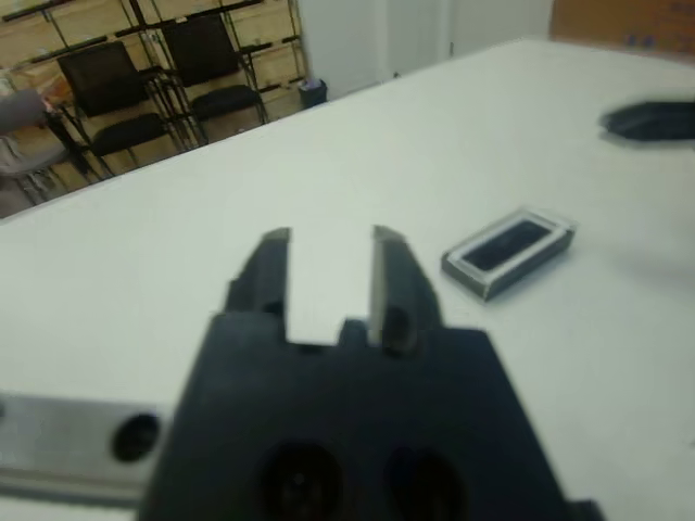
The offset in depth of the spot at (x=17, y=164) relative to the spot at (x=209, y=187) is 131.1 centimeters.
The offset in depth of the spot at (x=209, y=52) relative to the spot at (x=323, y=125) is 148.0 centimeters.
The offset in depth of the spot at (x=89, y=154) relative to the spot at (x=337, y=294) is 173.8 centimeters.
Seen from the camera, the spot at (x=352, y=268) lies at a depth of 31.4 centimeters.
Measured in 3D, the distance from the spot at (x=209, y=187) to the spot at (x=352, y=268) is 30.7 centimeters.
Going straight from the spot at (x=89, y=154) to the spot at (x=209, y=52) covers 101.2 centimeters.
A straight line from the spot at (x=323, y=125) to the spot at (x=337, y=294) would be 43.1 centimeters long.
